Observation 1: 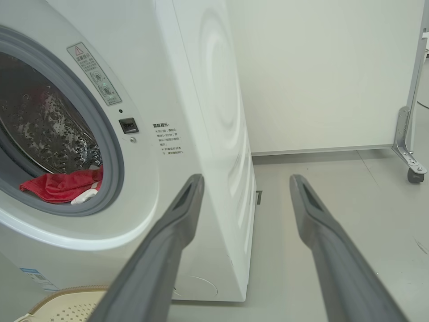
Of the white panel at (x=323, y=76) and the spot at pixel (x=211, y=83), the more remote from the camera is the white panel at (x=323, y=76).
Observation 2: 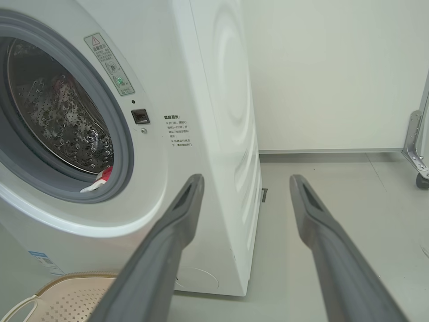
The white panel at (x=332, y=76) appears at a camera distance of 74.9 centimetres.
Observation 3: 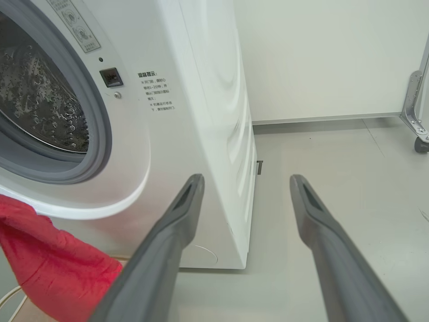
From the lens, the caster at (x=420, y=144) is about 66.7 centimetres away.
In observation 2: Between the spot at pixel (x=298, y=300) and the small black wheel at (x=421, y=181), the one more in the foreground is the spot at pixel (x=298, y=300).
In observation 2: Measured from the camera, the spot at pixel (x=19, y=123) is 49.0 centimetres away.
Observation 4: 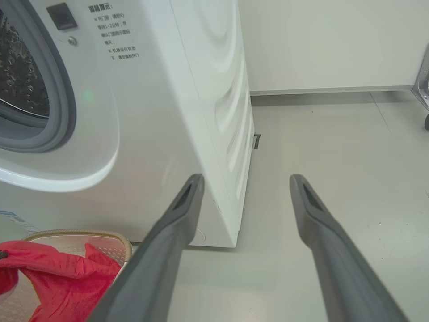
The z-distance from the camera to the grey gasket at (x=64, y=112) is 30.7 centimetres.
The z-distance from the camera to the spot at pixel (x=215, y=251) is 50.4 centimetres.
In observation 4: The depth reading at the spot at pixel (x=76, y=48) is 24.4 centimetres.
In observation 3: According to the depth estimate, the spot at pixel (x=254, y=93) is 86.0 centimetres from the camera.
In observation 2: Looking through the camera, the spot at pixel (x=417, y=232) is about 55.7 centimetres away.
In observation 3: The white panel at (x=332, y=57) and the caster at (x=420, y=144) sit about 41.8 centimetres from each other.
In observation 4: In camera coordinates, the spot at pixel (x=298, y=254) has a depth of 45.4 centimetres.
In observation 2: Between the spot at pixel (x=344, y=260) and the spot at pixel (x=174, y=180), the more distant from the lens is the spot at pixel (x=174, y=180).
